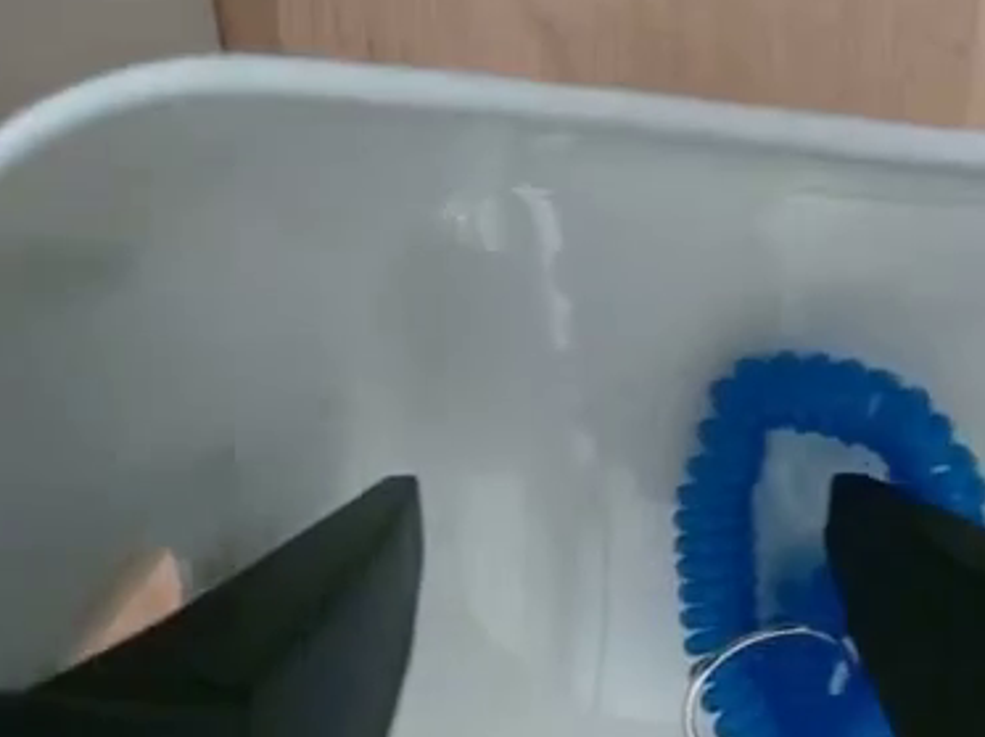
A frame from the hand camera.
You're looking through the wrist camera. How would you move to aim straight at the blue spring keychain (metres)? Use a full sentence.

Centering the claw on the blue spring keychain means moving it 0.025m to the right and 0.029m down.

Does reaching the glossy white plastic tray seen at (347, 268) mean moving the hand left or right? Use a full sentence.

In this image, the glossy white plastic tray sits on the gripper's left.

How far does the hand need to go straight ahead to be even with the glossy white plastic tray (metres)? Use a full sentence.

The fingertips would draw level with the glossy white plastic tray after a forward move of 0.009m.

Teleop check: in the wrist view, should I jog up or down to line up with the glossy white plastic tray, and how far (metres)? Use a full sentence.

In the wrist view, the vertical jog that puts the tool tip in line with the glossy white plastic tray is 0.029m up.

